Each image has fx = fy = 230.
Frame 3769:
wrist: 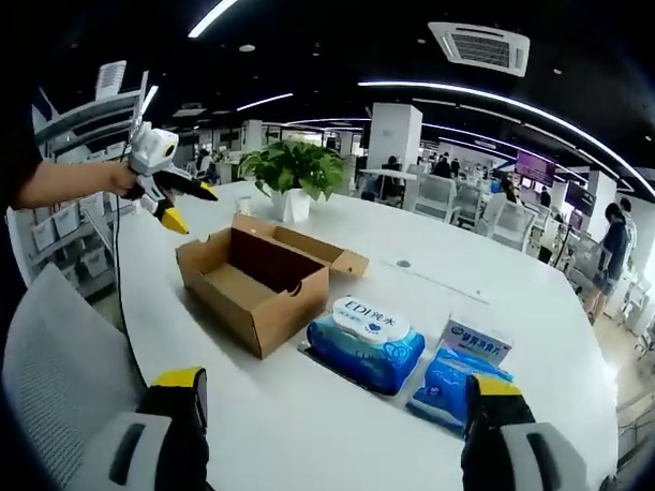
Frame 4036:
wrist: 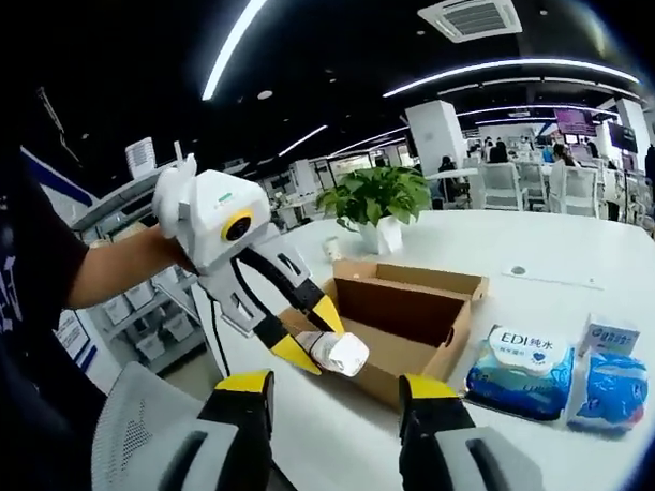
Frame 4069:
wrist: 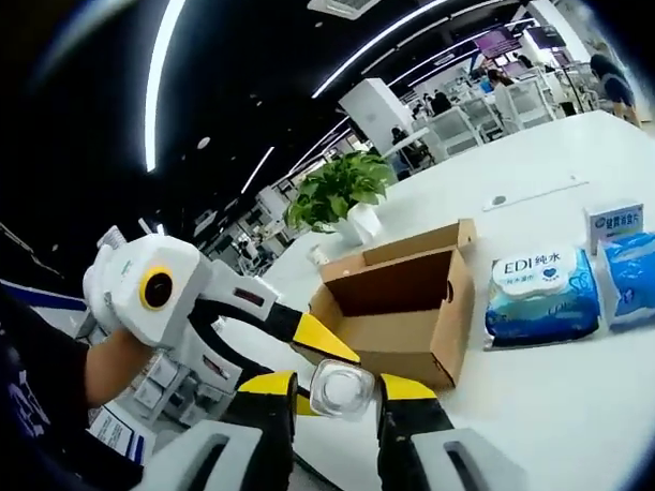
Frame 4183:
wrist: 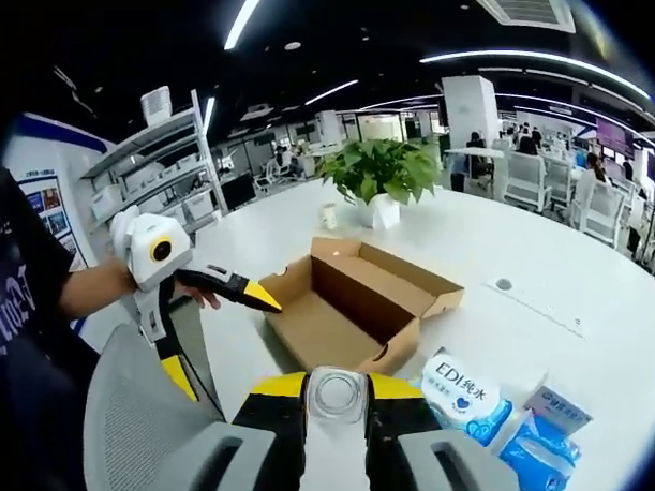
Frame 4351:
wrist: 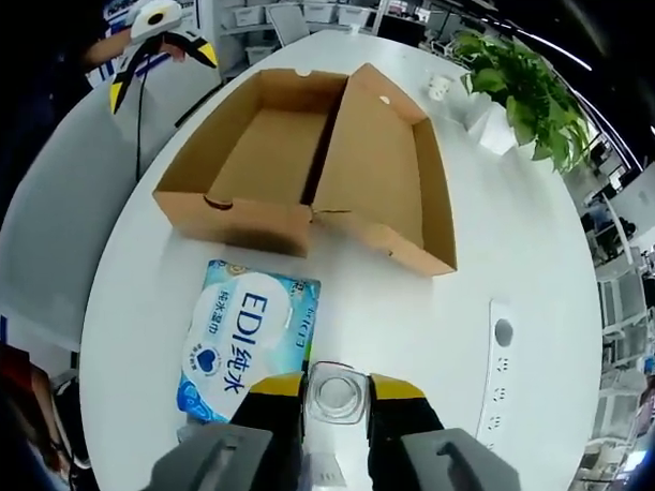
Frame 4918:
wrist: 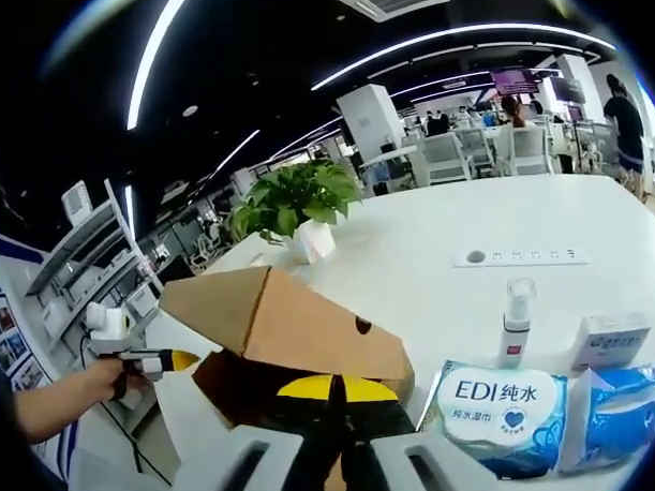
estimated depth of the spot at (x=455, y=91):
459 centimetres
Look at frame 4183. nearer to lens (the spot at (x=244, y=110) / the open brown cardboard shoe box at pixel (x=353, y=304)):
the open brown cardboard shoe box at pixel (x=353, y=304)
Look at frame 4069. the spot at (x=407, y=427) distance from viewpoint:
5 centimetres
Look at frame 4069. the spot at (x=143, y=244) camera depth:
10 centimetres
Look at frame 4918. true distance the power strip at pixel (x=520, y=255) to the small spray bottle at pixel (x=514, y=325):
27 centimetres
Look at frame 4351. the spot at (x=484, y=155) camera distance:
40 centimetres
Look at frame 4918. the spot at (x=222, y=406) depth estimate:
22 centimetres
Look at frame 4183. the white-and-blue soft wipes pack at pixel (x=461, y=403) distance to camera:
17 centimetres
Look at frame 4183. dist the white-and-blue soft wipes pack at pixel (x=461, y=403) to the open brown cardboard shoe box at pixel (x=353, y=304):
27 centimetres
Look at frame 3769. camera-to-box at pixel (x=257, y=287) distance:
44 centimetres
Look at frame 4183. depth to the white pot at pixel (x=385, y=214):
73 centimetres
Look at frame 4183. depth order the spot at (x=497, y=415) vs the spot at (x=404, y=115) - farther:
the spot at (x=404, y=115)
